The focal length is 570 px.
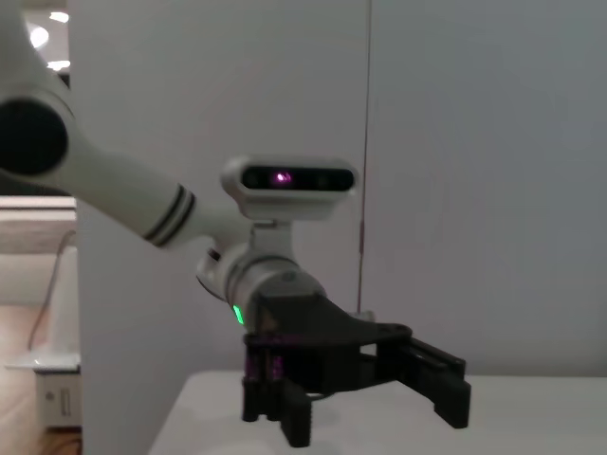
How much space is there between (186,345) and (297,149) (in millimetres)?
277

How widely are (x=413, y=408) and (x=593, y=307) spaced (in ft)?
0.900

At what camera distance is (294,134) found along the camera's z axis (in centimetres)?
66.9

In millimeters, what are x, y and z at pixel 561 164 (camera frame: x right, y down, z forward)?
(298, -77, 686)

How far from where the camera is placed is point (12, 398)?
184.8 centimetres

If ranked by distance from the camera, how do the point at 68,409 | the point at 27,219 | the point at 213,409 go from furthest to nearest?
1. the point at 27,219
2. the point at 68,409
3. the point at 213,409

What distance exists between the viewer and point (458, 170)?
0.684 m

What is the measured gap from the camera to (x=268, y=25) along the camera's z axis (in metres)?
0.649

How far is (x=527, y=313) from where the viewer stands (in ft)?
2.350

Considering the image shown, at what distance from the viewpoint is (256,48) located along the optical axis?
65.2 cm

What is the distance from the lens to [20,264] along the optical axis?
3.083 meters

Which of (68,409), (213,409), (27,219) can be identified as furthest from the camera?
(27,219)

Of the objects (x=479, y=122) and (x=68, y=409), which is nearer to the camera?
(x=479, y=122)

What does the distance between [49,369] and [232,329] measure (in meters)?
1.146

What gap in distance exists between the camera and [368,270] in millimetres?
700

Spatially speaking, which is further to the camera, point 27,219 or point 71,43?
point 27,219

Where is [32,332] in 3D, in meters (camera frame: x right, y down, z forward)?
(-1.068, 0.396, 2.234)

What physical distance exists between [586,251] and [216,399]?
18.52 inches

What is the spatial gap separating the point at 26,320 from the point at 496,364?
2.369 m

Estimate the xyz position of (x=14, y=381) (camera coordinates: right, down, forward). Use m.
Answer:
(-1.005, 0.518, 1.974)

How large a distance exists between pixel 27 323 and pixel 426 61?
237.6 cm

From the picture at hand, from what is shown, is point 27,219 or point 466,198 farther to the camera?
point 27,219

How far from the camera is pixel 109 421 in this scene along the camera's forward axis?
0.724m
